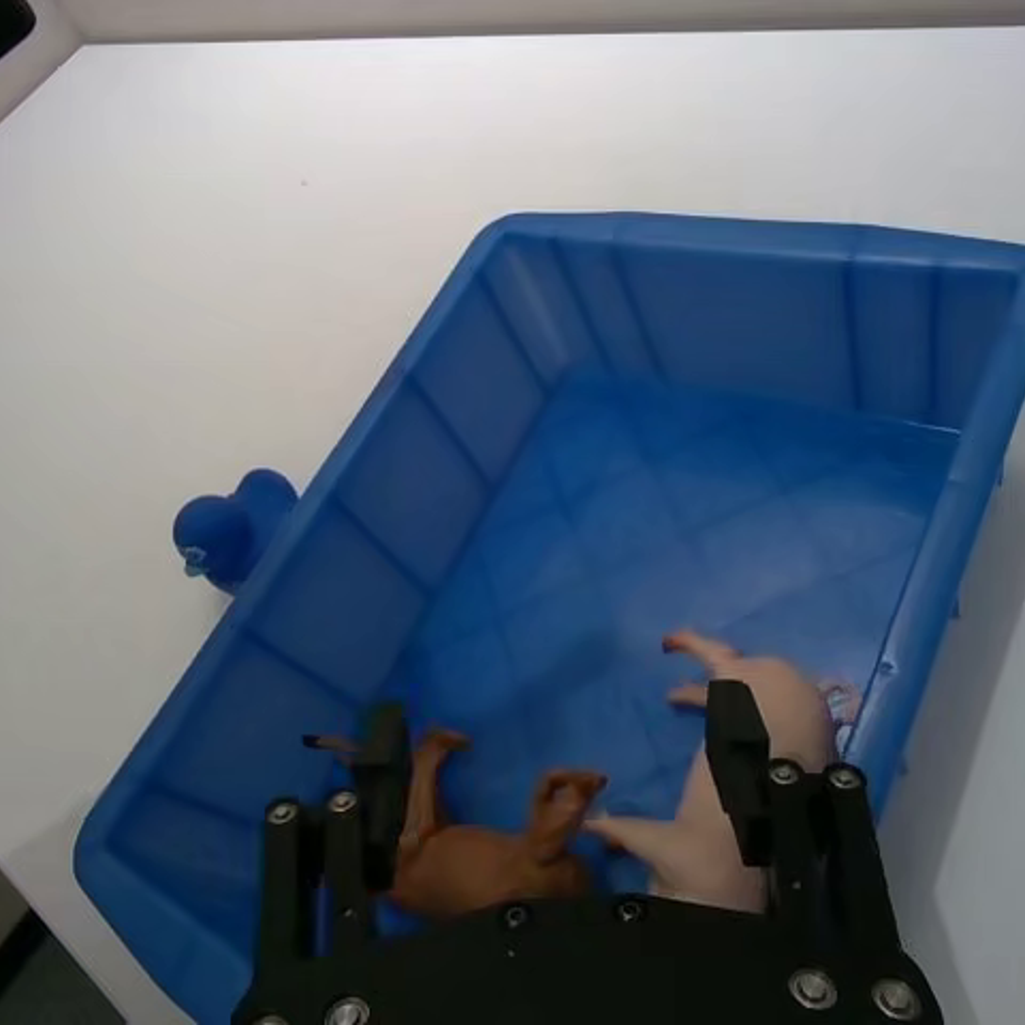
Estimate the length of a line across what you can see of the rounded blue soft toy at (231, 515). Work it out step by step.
Actual size ≈ 5.1 cm
Edge pixels: (192, 575), (263, 468)
Size in the image = √((263 − 192)² + (575 − 468)²) = 128 px
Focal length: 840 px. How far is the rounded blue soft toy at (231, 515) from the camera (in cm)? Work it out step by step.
Depth = focal length × actual size / size in the image = 840 × 5.1 / 128 = 33.5 cm
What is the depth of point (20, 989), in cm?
98.6
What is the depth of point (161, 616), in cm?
36.5
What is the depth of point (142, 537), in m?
0.395
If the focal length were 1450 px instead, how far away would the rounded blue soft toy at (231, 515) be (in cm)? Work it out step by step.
Depth = focal length × actual size / size in the image = 1450 × 5.1 / 128 = 57.8 cm
